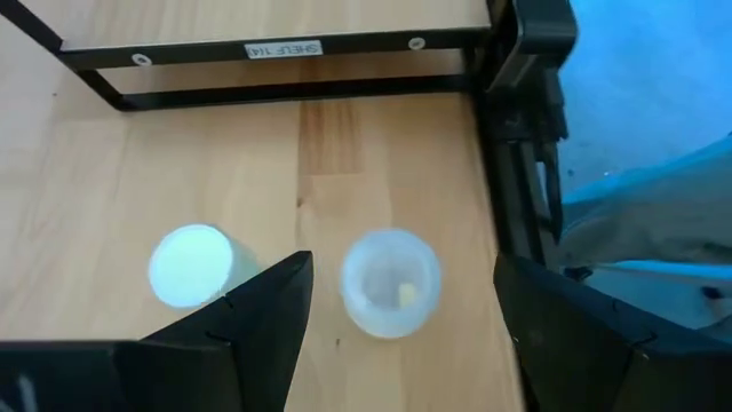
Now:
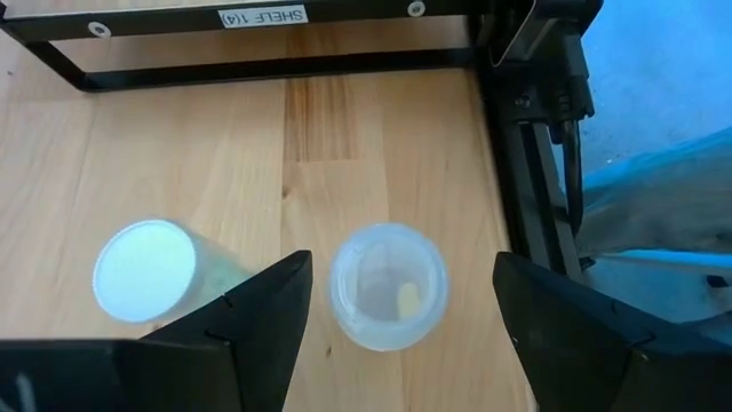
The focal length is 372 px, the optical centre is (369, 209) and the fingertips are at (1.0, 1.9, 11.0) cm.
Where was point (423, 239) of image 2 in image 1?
[421, 243]
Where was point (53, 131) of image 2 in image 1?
[92, 145]
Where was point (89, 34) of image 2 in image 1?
[132, 64]
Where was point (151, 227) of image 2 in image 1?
[196, 230]
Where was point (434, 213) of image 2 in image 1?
[431, 220]
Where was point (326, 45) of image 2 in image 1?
[337, 71]
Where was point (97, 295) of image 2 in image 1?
[154, 286]
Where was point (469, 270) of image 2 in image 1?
[462, 271]
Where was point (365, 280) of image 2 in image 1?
[371, 278]
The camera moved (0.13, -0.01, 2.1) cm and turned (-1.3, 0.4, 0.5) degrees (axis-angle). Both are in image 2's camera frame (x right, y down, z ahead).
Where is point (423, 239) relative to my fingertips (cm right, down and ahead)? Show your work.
In image 1: (421, 243)
Lens distortion: small
Corrected for the turn = (421, 243) rotated by (1.3, -0.4, -0.5) degrees = (419, 234)
Shift in y = 234 − 239 = -5 px, too small to triangulate
Depth ≈ 9.7 cm
Right of the camera = (x − centre x) × depth ÷ focal length = (423 − 369) × 9.7 ÷ 372 = 1.4 cm
Down from the camera = (y − centre y) × depth ÷ focal length = (239 − 209) × 9.7 ÷ 372 = 0.8 cm
Offset = (right, down, depth) − fingertips = (1.4, 0.8, 9.7) − (1.0, 1.9, 11.0) = (0.4, -1.1, -1.3) cm
Between the fingers? maybe
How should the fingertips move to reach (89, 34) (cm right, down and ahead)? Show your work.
In image 1: (132, 64)
Lens distortion: small
Corrected for the turn = (132, 64) rotated by (1.3, -0.4, -0.5) degrees = (125, 56)
Shift in x = 125 − 89 = 36 px
Pixels from centre = 125 − 369 = -244 px
Depth = (focal length × move right − pixels from centre × move ahead) ÷ shift = (372 × 0.13 − (-244) × 2.1) ÷ 36 = (48.36 − (-512.4)) ÷ 36 = 560.76 ÷ 36 = 15.6 cm
Right of the camera ≈ -11.9 cm
Down from the camera ≈ -7.4 cm
Offset = (right, down, depth) − fingertips = (-11.9, -7.4, 15.6) − (1.0, 1.9, 11.0) = (-12.9, -9.3, 4.6) cm
Between the fingers? no
